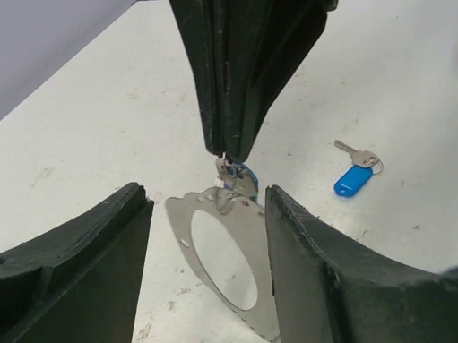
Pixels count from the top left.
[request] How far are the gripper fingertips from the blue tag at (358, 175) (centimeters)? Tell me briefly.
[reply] Around 27.9 cm, I'd say.
